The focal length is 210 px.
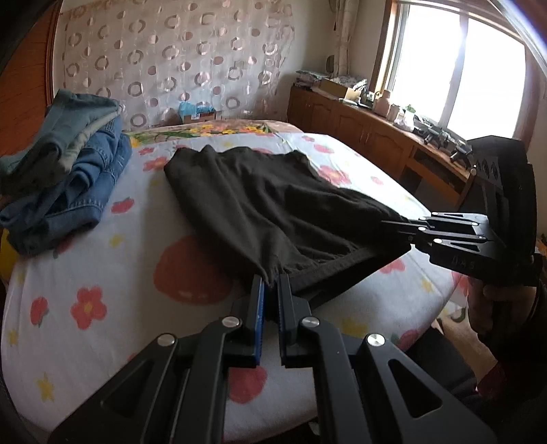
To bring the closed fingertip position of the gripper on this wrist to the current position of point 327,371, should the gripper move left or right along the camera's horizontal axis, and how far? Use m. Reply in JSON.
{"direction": "right", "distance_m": 0.017}

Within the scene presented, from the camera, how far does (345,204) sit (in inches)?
7.86

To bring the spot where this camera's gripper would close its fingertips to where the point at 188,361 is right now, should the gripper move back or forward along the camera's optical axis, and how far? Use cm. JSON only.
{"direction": "back", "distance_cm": 6.9}

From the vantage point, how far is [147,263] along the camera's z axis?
169mm

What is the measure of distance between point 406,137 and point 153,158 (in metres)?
1.370

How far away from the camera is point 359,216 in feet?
0.629

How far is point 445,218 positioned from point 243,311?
212 mm

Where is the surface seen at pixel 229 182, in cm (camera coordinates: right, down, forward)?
(-5.0, -5.4, 24.5)

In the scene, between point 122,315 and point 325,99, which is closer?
point 122,315

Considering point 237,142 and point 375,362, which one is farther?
point 237,142

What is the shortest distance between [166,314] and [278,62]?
2.273m

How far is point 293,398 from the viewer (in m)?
0.106

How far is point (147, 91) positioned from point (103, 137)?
1.800m

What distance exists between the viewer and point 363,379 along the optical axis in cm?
5.4

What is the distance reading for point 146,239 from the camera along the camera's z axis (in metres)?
0.189

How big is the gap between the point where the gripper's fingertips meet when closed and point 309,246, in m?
0.068

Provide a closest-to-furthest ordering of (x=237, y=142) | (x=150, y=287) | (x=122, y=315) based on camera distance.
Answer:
(x=122, y=315)
(x=150, y=287)
(x=237, y=142)

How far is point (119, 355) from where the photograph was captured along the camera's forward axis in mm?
103

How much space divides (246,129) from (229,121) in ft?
0.631

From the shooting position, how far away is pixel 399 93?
1366 mm

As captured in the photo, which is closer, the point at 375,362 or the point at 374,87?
the point at 375,362

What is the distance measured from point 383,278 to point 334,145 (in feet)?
1.234

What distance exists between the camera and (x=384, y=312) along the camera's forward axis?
0.163 m

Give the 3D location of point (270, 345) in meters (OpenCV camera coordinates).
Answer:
(-0.001, 0.086, 0.136)

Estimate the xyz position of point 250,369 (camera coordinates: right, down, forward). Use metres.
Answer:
(-0.015, 0.097, 0.120)

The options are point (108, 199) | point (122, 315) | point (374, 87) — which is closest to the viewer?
point (122, 315)

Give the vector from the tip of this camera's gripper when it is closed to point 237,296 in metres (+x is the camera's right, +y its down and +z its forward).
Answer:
(-0.028, 0.021, 0.032)
